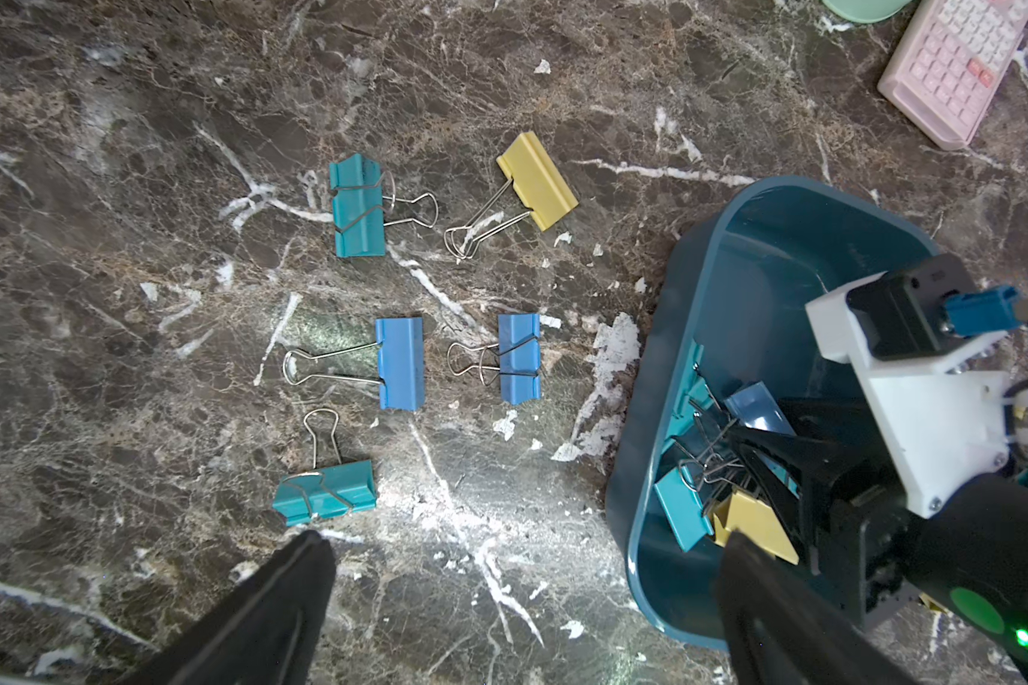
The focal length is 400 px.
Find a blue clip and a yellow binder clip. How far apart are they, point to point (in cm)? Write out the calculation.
Blue clip: pixel (320, 494), depth ≈ 22.6 cm
Yellow binder clip: pixel (532, 174), depth ≈ 24.1 cm
Offset in the image plane ≈ 21.0 cm
Depth offset = 24.1 − 22.6 = 1.5 cm
Total distance = √(offset in the image plane² + depth offset²) = √(21.0² + 1.5²) = 21.1 cm
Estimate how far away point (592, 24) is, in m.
0.26
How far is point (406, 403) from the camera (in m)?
0.24
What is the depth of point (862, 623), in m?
0.18
